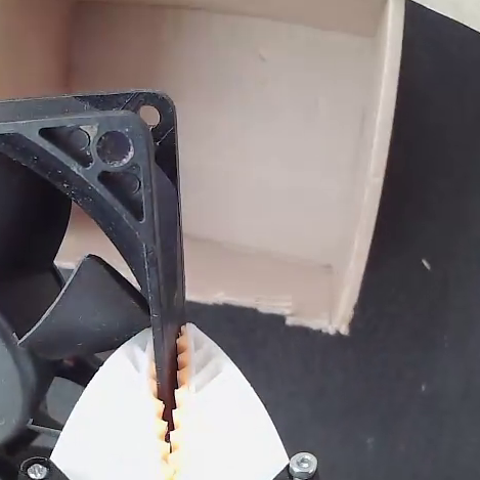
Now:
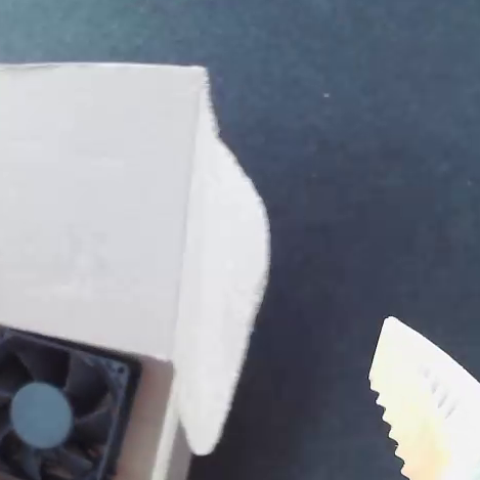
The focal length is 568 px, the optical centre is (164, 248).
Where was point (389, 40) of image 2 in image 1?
out of view
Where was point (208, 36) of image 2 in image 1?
out of view
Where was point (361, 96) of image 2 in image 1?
out of view
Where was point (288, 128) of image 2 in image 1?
out of view
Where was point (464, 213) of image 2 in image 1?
out of view
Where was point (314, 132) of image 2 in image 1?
out of view
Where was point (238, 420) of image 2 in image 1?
[410, 129]
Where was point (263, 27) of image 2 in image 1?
out of view
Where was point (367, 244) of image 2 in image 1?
out of view
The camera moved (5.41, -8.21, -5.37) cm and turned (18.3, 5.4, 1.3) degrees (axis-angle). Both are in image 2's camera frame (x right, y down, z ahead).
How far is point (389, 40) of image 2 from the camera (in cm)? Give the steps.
Match in image 1: out of view, so can't triangulate
Depth by eye ≈ 33.7 cm
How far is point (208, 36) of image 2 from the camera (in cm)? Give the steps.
Match in image 1: out of view, so can't triangulate
Depth by eye ≈ 36.6 cm
